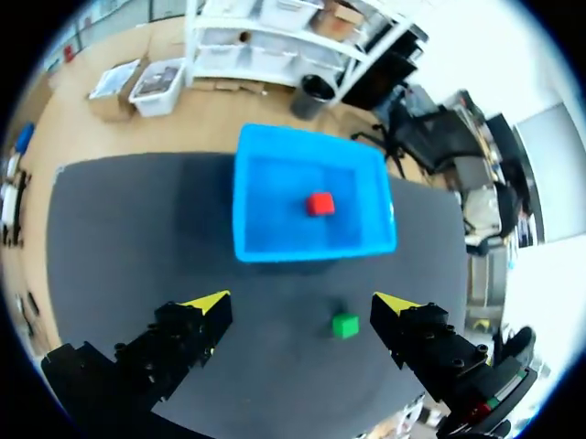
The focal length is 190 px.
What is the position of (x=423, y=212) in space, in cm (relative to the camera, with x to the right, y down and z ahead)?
(31.7, -2.9, 43.0)

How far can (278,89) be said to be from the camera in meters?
1.208

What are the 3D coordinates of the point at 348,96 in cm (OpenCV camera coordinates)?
(40.4, -109.4, 136.2)

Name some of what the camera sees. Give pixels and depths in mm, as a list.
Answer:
- green cube (345, 324): 264 mm
- red cube (320, 204): 277 mm
- box (252, 220): 267 mm

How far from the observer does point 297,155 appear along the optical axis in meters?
0.290

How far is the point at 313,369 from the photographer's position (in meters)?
0.259

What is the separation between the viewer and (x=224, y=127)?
1024 millimetres

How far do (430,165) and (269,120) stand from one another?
116.4cm

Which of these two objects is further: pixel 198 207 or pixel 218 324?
pixel 198 207

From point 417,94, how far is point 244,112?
1499 millimetres

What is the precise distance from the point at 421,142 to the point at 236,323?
1.276m

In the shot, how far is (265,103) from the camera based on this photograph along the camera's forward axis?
115.0 cm

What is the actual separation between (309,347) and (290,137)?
0.317 m

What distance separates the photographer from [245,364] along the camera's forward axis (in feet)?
0.732

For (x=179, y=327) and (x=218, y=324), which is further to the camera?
(x=218, y=324)

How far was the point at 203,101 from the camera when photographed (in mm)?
990

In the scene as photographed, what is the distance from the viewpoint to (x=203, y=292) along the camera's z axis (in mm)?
225

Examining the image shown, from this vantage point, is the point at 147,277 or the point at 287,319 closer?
the point at 147,277
